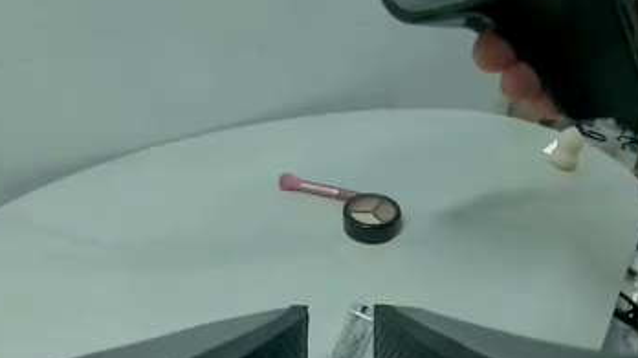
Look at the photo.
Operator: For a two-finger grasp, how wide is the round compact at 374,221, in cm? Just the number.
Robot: 4.5
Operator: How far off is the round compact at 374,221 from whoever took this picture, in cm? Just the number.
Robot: 21.2
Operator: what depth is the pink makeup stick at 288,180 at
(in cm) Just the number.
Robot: 28.7
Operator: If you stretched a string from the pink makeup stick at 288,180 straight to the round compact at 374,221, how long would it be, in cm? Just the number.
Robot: 11.7
